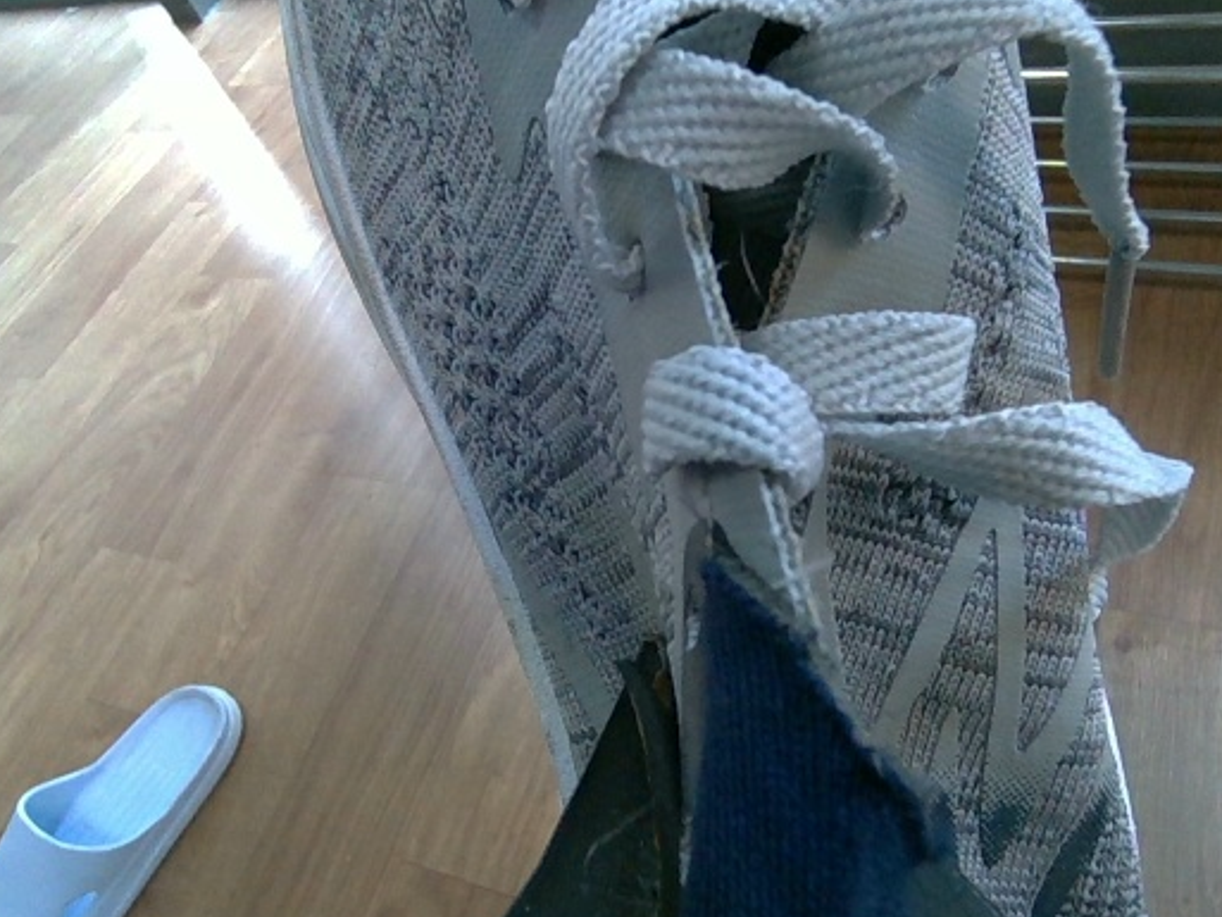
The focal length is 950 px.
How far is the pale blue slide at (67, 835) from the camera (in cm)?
66.5
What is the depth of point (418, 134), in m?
0.114
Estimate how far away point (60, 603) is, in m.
0.824
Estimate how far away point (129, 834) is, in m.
0.641
